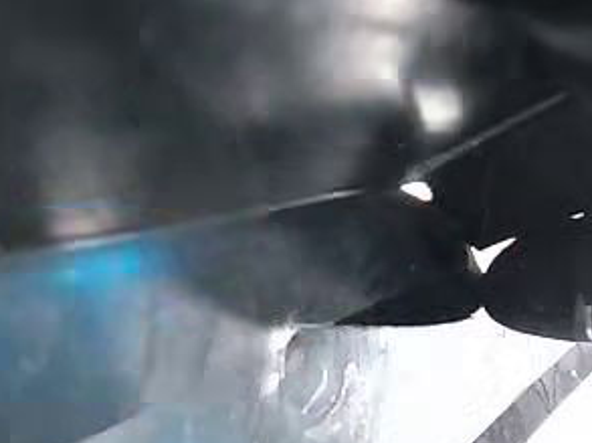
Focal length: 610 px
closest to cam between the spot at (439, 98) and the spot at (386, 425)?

The spot at (439, 98)

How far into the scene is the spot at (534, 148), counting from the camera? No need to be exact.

7 centimeters

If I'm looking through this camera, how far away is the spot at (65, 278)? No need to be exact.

6 centimeters

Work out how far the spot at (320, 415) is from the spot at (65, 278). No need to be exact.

4 centimeters

